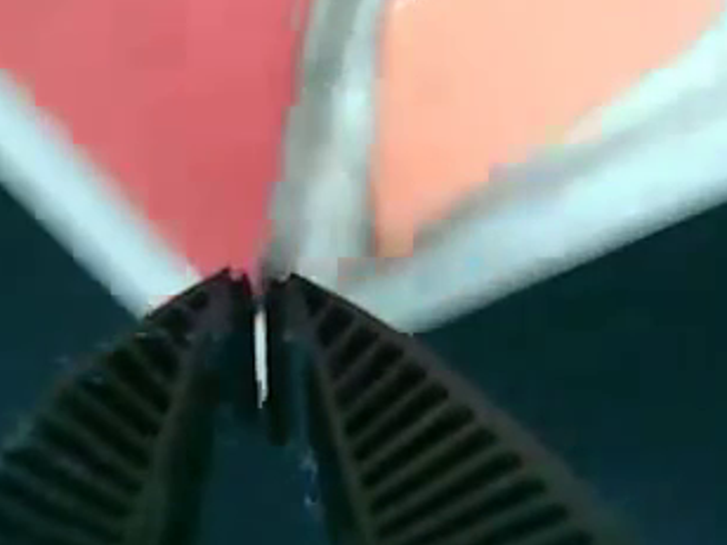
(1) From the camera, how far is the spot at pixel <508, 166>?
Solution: Maybe 13.1 cm.
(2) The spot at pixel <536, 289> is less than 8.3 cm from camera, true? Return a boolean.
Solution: False
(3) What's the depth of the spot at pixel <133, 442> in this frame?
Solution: Roughly 10.0 cm.
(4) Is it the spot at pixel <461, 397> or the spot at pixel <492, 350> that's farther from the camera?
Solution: The more distant is the spot at pixel <492, 350>.
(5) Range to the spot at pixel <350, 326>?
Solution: It's 11.7 cm away.
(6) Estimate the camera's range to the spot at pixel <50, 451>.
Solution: I'd say 9.7 cm.
